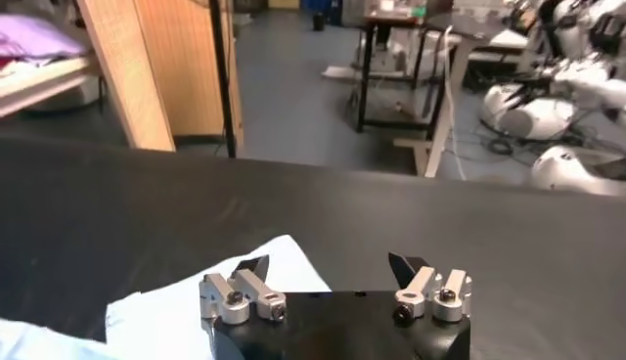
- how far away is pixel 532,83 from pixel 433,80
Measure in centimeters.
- Roughly 236.0 centimeters.
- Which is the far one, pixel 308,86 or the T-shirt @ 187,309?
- My answer is pixel 308,86.
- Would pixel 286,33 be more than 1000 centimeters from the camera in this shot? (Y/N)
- N
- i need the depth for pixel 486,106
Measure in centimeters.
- Roughly 242.5 centimeters from the viewpoint.
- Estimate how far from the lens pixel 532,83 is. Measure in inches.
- 46.0 inches from the camera.
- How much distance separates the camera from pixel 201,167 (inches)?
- Roughly 16.9 inches.
